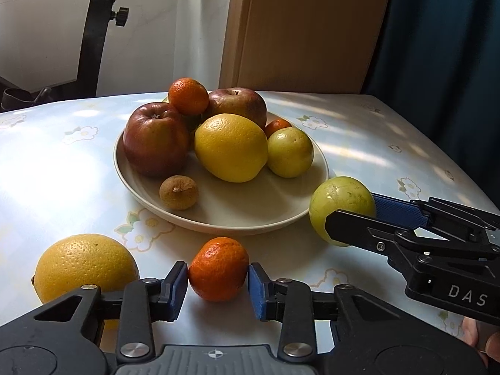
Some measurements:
If the arm picks up objects in order from the right of the image to the left, which does it grab first, the small brown fruit seen at (179, 191) or the yellow-green fruit seen at (290, 145)?
1. the yellow-green fruit
2. the small brown fruit
1.
If the yellow-green fruit seen at (290, 145) were pushed directly away from the small brown fruit seen at (179, 191), would it move to the left or right in the image?
1. left
2. right
2.
